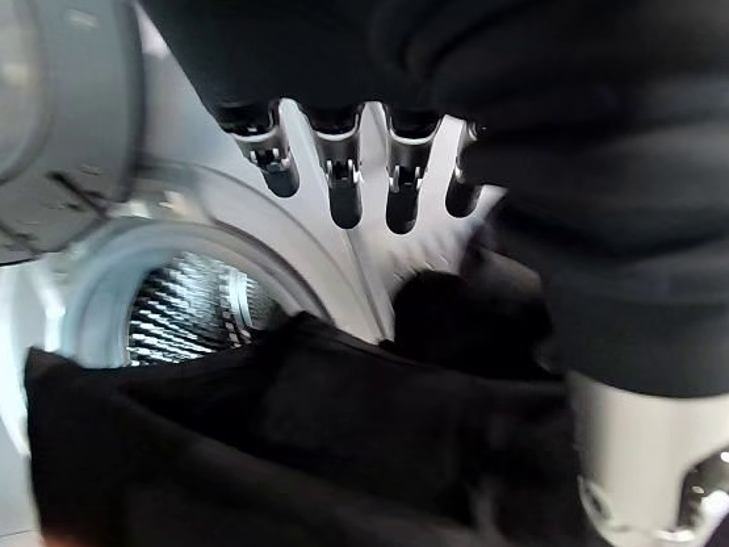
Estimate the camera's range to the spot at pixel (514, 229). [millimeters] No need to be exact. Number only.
70
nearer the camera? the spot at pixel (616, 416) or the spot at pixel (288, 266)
spot at pixel (616, 416)
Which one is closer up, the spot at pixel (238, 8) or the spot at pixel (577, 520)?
spot at pixel (238, 8)
